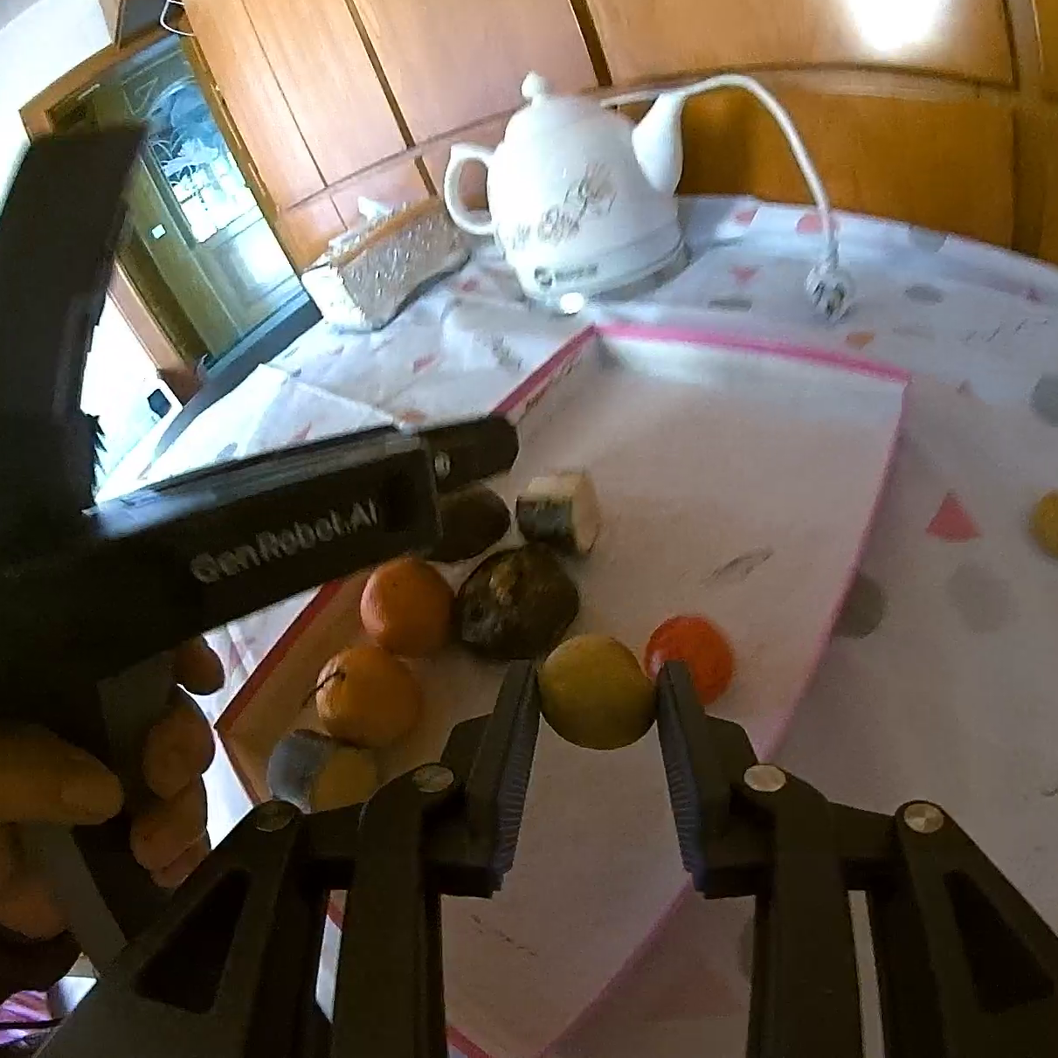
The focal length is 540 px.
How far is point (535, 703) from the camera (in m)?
0.108
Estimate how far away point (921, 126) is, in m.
0.257
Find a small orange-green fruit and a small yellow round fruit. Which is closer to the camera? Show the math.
Small orange-green fruit: at (368, 688), depth ≈ 17.3 cm
Small yellow round fruit: at (596, 693), depth ≈ 10.7 cm
Depths: 10.7 < 17.3
Closer: small yellow round fruit
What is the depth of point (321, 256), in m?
0.511
